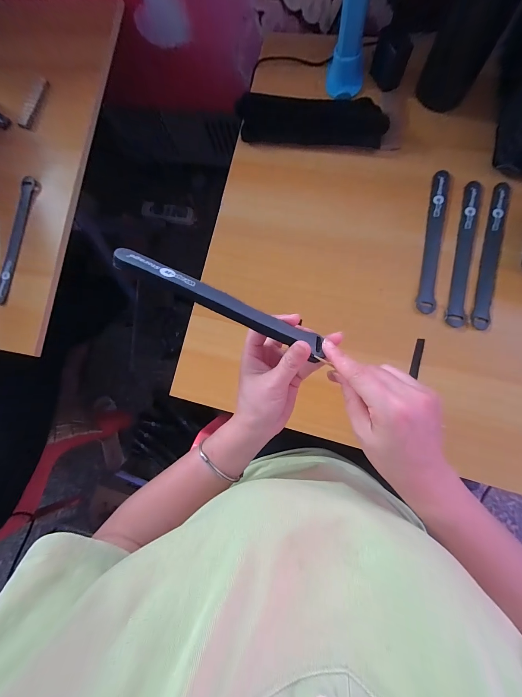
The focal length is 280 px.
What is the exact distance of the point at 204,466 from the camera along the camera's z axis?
292 mm

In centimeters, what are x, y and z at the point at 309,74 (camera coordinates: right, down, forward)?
(8.1, -45.6, 46.5)

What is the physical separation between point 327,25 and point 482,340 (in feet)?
1.888

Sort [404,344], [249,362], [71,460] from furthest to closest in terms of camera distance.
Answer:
[71,460] → [404,344] → [249,362]

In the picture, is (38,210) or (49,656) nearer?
(49,656)

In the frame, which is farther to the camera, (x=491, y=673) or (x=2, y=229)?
(x=2, y=229)

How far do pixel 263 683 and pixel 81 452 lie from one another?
3.619 ft

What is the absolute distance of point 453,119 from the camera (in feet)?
1.358

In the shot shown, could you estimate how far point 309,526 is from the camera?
0.677 ft

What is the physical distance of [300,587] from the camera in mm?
183

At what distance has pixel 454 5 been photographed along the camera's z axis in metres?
0.326

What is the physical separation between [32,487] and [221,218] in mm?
764

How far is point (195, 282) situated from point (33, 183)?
0.428m

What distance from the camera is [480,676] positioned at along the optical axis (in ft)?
0.504

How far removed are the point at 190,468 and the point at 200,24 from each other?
766 millimetres

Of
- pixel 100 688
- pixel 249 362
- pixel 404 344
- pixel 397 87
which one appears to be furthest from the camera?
pixel 397 87

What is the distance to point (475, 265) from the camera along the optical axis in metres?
0.373

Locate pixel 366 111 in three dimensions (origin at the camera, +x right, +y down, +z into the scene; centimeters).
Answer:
(14.9, -33.4, 39.4)

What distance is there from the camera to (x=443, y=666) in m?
0.160

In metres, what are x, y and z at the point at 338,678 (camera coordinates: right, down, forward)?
(0.044, 0.187, 0.159)

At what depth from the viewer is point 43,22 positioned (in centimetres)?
64.3

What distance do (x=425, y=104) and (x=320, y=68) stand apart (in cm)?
18.5

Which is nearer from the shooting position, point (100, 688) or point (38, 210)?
point (100, 688)
